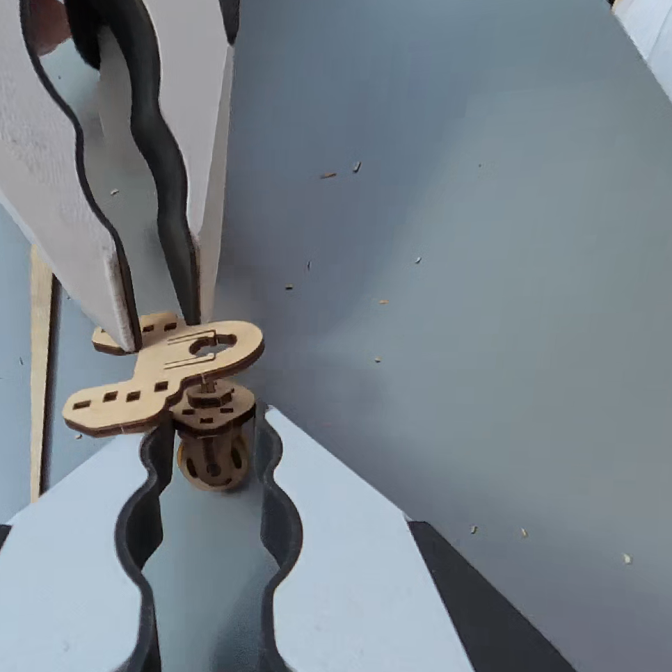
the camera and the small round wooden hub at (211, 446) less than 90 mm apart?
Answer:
no
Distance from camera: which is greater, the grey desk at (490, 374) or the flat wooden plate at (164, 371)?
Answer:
the grey desk
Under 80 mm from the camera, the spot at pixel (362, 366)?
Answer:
no
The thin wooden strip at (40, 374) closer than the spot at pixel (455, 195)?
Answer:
yes
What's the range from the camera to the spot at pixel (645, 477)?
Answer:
162 mm
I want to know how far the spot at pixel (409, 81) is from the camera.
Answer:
235 mm
